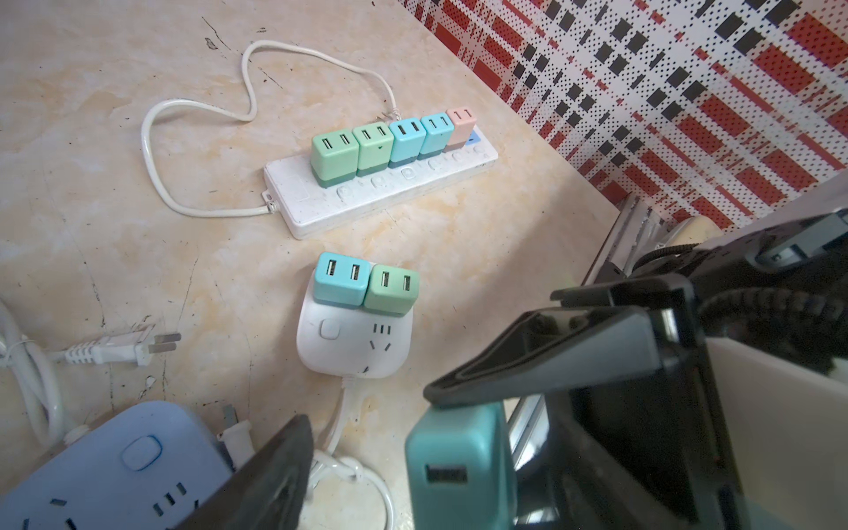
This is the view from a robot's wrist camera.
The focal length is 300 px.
(1) Which side of the long power strip at (x=381, y=202) do I put my fingers on to slide it closer to the gripper, right or left, in the camera view?
Solution: Left.
(2) If this picture were rotated 180 degrees, would the long power strip at (x=381, y=202) end up to the left or right of the pale blue socket block at (x=115, y=468)?
Solution: Left.
(3) Plotting raw top-origin pixel (x, y) centers on a standard y-up chart, which point sits nearer the chart's bottom, the small white socket block at (x=353, y=341) or the long power strip at (x=381, y=202)?
Solution: The long power strip.
(4) Is the sign of range_to(the long power strip at (x=381, y=202)) minus range_to(the pale blue socket block at (x=115, y=468)) negative or positive?
Solution: Positive.
(5) If a tool must reach the pale blue socket block at (x=115, y=468) from the side facing the teal plug at (x=458, y=468), is that right or left, from the camera's view?
Solution: Right.
(6) If the rule is 'grab the pale blue socket block at (x=115, y=468) unless it is farther from the camera than the long power strip at (x=381, y=202)', should the pale blue socket block at (x=115, y=468) be grabbed?
Solution: Yes.
